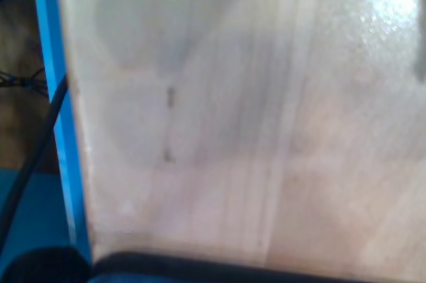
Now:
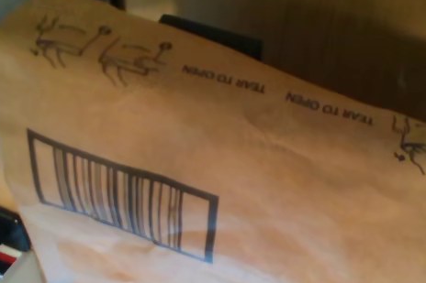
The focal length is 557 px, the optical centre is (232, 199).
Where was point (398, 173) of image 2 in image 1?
out of view
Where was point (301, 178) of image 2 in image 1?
out of view
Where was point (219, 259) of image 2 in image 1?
out of view
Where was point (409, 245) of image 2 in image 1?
out of view
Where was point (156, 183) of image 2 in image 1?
out of view
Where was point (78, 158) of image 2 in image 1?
out of view
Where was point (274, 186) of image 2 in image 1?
out of view
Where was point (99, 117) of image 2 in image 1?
out of view
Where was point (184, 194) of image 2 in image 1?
out of view
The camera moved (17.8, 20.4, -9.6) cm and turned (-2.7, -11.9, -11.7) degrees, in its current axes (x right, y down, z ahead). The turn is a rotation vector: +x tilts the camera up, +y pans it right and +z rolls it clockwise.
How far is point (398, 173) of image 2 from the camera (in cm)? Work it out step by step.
Match in image 1: out of view, so can't triangulate
Depth ~ 16.1 cm
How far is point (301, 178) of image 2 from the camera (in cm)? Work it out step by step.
Match in image 1: out of view, so can't triangulate
Depth ~ 16.9 cm
